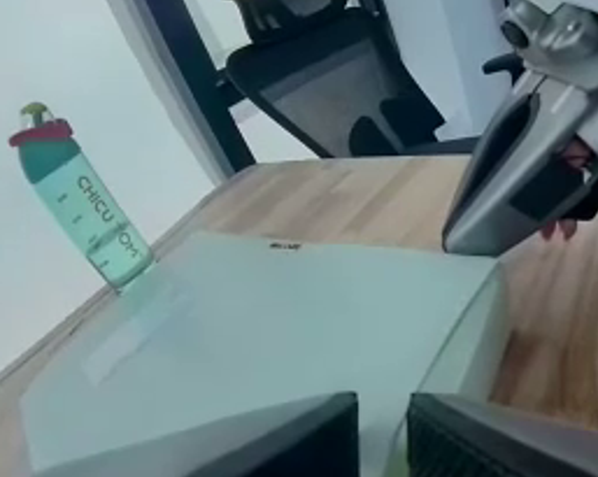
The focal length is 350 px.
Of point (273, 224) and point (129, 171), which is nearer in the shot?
point (273, 224)

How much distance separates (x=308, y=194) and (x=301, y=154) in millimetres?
689

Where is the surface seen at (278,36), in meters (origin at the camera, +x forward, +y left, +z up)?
(0.726, 0.060, 0.453)

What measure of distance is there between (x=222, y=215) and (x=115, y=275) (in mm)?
186

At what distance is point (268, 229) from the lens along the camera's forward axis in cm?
45.2

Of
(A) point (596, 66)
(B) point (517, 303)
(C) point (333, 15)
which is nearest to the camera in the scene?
(A) point (596, 66)

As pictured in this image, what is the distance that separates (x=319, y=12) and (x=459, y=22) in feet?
2.204

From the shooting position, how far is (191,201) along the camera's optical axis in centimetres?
98.3

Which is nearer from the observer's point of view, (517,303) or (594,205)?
(594,205)

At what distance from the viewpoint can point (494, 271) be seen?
0.149 metres

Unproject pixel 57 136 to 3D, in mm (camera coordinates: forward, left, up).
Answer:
(388, 296, 117)

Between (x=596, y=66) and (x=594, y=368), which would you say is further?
(x=594, y=368)

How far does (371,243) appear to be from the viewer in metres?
0.326

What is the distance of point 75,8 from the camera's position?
0.707 meters

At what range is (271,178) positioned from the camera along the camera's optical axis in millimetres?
613

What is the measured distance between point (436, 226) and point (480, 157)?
0.140 meters

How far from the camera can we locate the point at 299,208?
461 mm

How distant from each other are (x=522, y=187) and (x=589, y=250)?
13.9cm

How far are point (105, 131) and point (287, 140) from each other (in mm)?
526

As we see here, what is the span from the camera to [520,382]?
0.164m

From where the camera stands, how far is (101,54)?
772 millimetres

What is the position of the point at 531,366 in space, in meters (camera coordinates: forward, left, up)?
(0.167, -0.129, -0.076)

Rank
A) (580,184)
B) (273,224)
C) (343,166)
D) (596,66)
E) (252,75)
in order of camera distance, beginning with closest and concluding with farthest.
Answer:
(596,66) → (580,184) → (273,224) → (343,166) → (252,75)
